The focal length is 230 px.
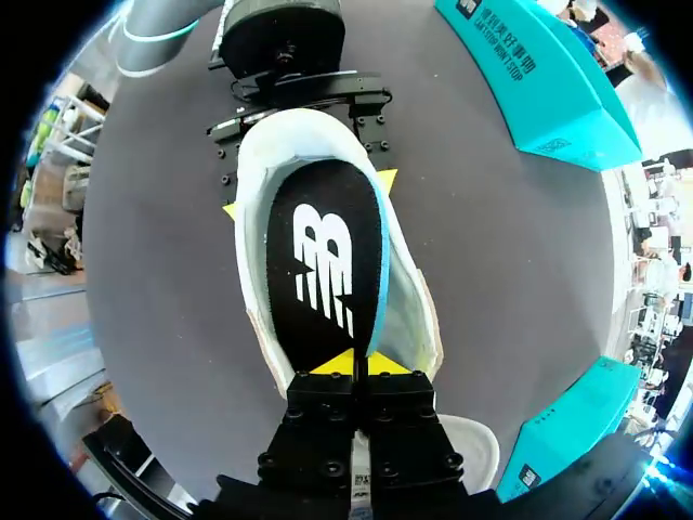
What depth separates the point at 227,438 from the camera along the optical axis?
0.591ft

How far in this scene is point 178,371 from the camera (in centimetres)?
17.2

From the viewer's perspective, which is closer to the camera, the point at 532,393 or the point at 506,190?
the point at 506,190

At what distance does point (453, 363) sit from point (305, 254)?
19.3 cm

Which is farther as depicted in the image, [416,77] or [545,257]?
[545,257]

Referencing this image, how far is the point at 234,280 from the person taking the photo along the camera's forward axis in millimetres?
179

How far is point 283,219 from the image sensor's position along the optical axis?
0.101m

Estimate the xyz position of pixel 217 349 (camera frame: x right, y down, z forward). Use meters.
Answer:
(-0.140, 0.080, 0.179)

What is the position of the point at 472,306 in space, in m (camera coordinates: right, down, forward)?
(0.112, 0.040, 0.208)

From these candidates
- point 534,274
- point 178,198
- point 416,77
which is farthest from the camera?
point 534,274

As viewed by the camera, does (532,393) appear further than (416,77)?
Yes

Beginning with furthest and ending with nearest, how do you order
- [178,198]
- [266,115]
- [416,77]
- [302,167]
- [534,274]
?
[534,274], [416,77], [178,198], [266,115], [302,167]

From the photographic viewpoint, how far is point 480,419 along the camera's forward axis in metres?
0.219

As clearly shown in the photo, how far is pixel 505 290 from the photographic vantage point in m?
0.213

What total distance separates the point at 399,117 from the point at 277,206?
169mm

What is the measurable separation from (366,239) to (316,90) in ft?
0.367

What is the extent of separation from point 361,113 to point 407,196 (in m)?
0.087

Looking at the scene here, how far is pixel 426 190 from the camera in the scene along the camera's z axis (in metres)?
0.197

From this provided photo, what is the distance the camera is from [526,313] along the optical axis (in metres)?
0.219

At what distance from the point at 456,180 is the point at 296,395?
219mm

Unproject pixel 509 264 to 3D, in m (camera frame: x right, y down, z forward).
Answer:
(0.162, -0.002, 0.212)

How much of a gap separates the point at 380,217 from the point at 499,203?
187 millimetres

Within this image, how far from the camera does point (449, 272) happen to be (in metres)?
0.203
